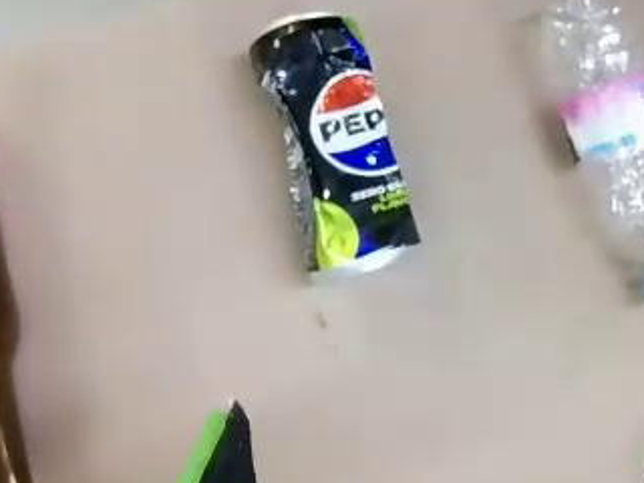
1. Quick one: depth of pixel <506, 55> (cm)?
40.3 centimeters
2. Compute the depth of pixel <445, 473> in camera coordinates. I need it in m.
0.341 meters
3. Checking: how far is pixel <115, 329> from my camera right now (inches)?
12.8 inches
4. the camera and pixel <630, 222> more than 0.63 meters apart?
Nope
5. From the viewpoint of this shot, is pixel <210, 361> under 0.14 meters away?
Nope
